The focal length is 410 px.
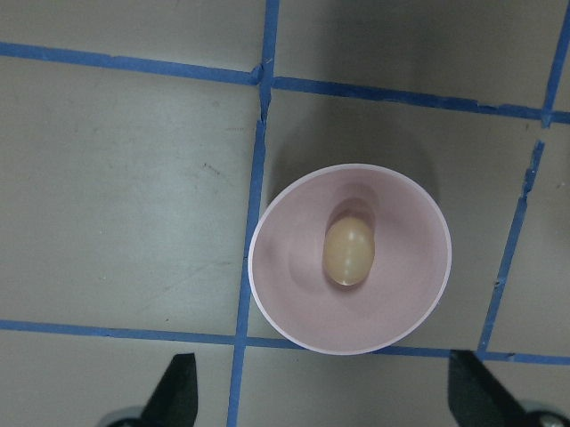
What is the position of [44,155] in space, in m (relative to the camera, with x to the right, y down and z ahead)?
(-0.197, -0.049, 0.334)

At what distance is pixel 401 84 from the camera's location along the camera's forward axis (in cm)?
33.6

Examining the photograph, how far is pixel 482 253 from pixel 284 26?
0.872 feet

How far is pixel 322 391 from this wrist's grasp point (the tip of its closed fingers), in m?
0.284

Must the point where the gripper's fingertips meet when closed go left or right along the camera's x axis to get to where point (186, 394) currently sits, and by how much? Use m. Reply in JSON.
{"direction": "left", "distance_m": 0.045}

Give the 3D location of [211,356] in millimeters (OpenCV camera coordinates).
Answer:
(-73, 136, 396)

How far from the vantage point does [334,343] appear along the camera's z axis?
32.6cm

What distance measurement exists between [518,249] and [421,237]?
0.126m

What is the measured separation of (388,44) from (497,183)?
0.156 meters

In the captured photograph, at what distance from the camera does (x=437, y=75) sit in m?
0.336

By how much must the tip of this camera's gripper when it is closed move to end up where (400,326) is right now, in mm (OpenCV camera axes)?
(76, 30, 165)

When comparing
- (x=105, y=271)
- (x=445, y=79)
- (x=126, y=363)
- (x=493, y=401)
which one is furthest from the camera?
(x=126, y=363)

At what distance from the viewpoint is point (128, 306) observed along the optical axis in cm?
37.6

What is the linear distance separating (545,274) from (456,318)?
94 mm

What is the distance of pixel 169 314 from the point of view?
0.381 m

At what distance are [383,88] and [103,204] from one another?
0.825ft

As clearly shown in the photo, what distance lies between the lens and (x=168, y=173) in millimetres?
345

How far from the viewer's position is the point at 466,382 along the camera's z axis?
0.427ft

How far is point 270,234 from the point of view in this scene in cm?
32.4

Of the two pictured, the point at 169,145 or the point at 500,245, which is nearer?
the point at 169,145

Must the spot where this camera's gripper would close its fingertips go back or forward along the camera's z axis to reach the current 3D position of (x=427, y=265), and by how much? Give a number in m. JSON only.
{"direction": "forward", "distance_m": 0.165}

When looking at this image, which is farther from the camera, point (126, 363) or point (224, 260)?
point (126, 363)

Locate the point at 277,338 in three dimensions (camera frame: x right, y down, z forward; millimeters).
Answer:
(-10, 119, 396)

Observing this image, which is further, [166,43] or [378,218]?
[378,218]

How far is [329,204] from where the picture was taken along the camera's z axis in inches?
13.85

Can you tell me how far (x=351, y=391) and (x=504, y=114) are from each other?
298mm

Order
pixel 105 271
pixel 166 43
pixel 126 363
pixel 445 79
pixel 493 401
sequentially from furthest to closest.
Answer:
pixel 126 363
pixel 105 271
pixel 445 79
pixel 166 43
pixel 493 401
